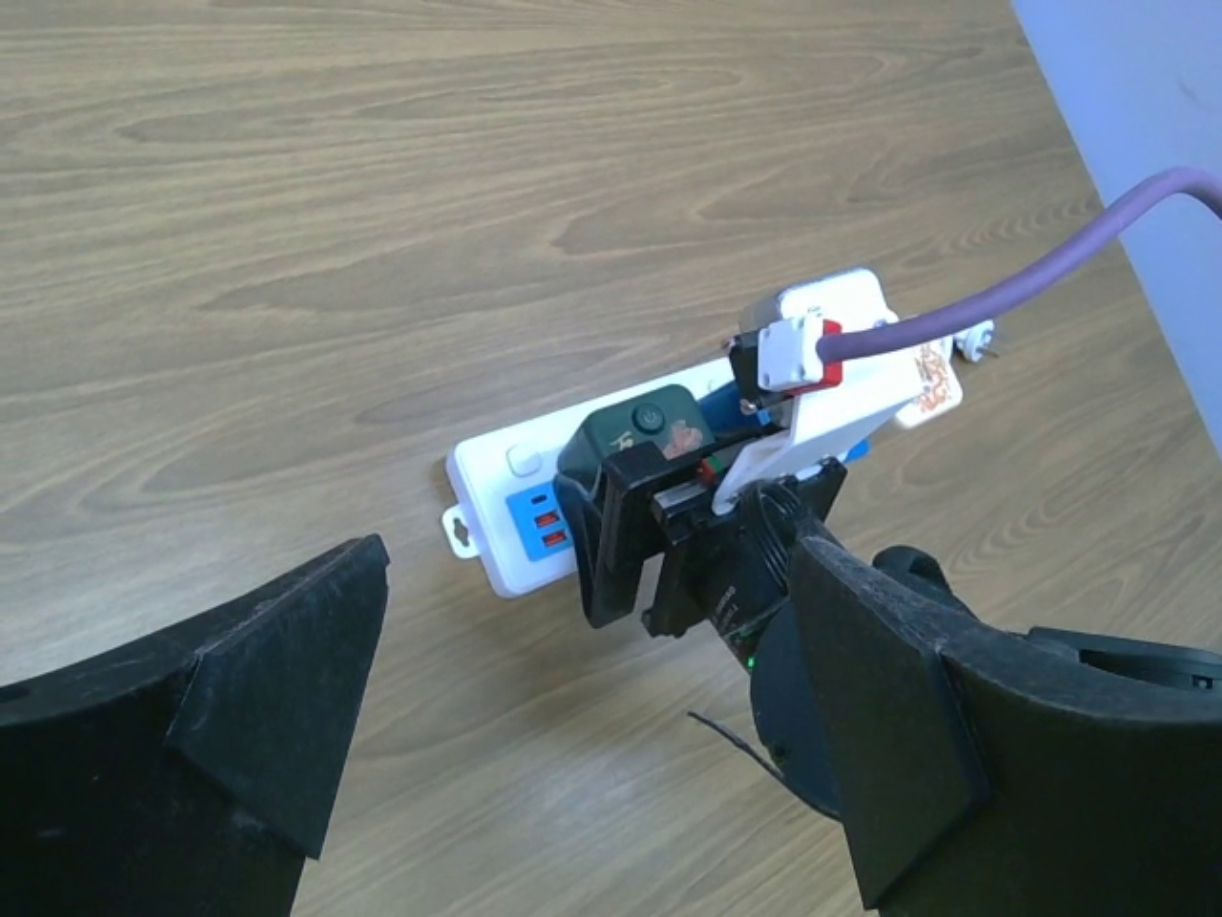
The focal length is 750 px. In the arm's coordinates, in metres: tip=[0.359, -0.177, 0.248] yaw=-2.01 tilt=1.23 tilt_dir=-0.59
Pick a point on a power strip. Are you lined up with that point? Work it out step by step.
Power strip: pixel (506, 524)
Where the gripper would land if lowered vertically: (416, 640)
Error right in the picture ≈ 0.034 m
Error up in the picture ≈ 0.052 m
Picture right, in the arm's axes = (cos(yaw), sin(yaw)) = (cos(-2.01), sin(-2.01)) = (-0.425, -0.905)
Picture up, in the arm's axes = (-sin(yaw), cos(yaw)) = (0.905, -0.425)
Move = error right · picture right + error up · picture up = 0.034 · (-0.425, -0.905) + 0.052 · (0.905, -0.425) = (0.033, -0.053) m
Target = tip + move = (0.359, -0.177) + (0.033, -0.053) = (0.392, -0.230) m
Distance to move = √(0.033² + (-0.053)²) = 0.062 m
Lined up (within 0.02 m)? 0.062 ≥ 0.02, so no
